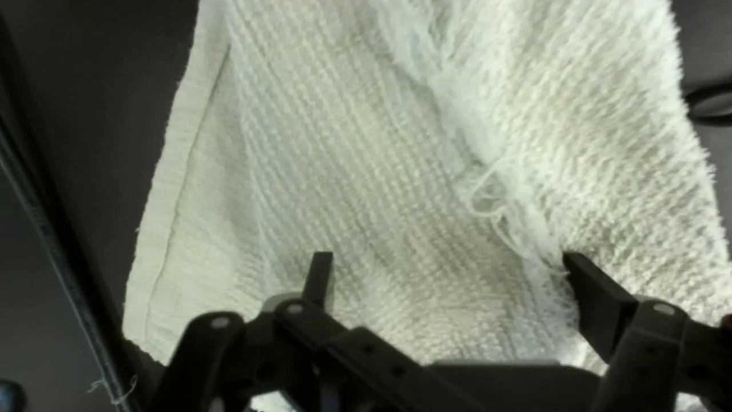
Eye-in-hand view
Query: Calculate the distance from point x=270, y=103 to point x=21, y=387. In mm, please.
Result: ~225 millimetres
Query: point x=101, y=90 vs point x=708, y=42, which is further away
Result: Point x=101, y=90
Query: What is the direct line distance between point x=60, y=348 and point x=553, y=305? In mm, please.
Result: ~234 millimetres
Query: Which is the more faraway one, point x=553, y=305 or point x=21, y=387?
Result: Point x=21, y=387
